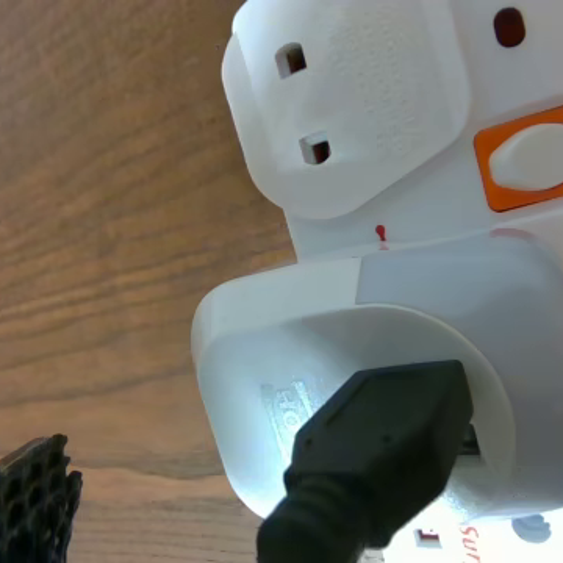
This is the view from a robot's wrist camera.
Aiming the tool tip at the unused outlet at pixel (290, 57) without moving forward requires 0.1 centimeters left and 6.9 centimeters up.
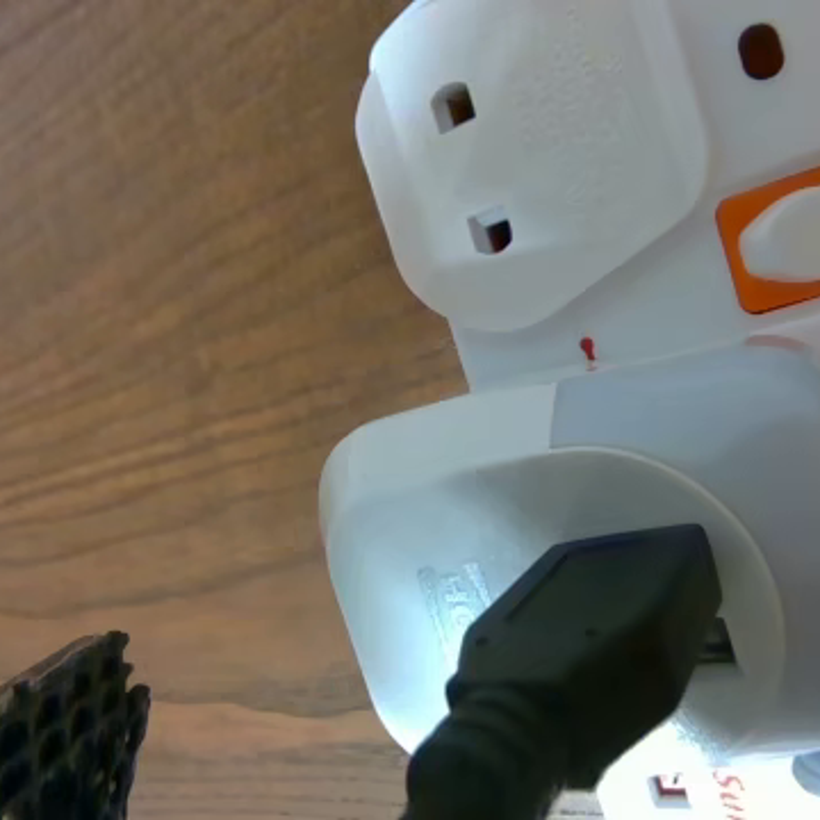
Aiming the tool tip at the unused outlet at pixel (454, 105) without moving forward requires 0.2 centimeters left and 6.6 centimeters up.
